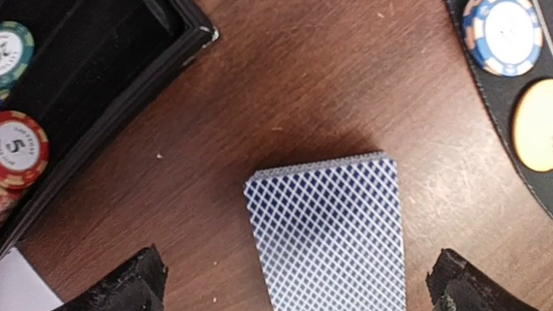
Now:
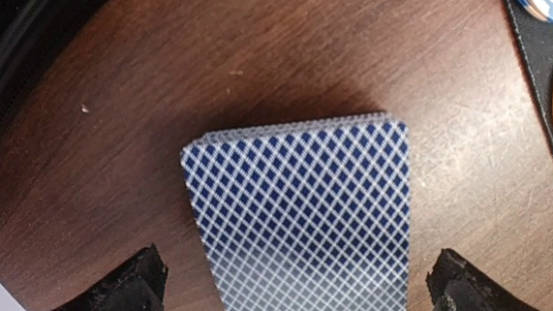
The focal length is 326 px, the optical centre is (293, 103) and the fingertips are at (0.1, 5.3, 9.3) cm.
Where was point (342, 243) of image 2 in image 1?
[355, 243]
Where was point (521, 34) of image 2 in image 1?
[483, 86]
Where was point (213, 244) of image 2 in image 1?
[265, 249]
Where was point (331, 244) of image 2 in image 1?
[348, 244]
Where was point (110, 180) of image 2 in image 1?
[179, 208]
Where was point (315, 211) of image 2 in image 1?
[336, 221]
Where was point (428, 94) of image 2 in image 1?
[412, 136]
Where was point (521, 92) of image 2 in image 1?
[486, 129]
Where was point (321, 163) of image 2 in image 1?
[338, 188]
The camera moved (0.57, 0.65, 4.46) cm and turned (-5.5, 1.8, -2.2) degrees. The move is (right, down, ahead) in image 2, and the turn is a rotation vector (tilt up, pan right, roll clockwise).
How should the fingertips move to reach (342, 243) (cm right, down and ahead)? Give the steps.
Match in image 1: (355, 243)
Lens distortion: too large to triangulate
Depth ≈ 8.9 cm
Right of the camera ≈ 1.4 cm
Down from the camera ≈ 4.1 cm
From the fingertips = (right, down, depth) - fingertips = (1.4, 4.1, 8.9) - (0.1, 5.3, 9.3) = (1.3, -1.2, -0.4) cm
Would the fingertips close on that exact spot? maybe
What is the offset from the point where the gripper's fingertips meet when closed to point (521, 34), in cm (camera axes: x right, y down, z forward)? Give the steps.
Match in image 1: (483, 86)
Lens distortion: too large to triangulate
Depth ≈ 9.4 cm
Right of the camera ≈ 8.0 cm
Down from the camera ≈ -2.4 cm
From the fingertips = (right, down, depth) - fingertips = (8.0, -2.4, 9.4) - (0.1, 5.3, 9.3) = (7.9, -7.7, 0.1) cm
Would the fingertips close on that exact spot? no
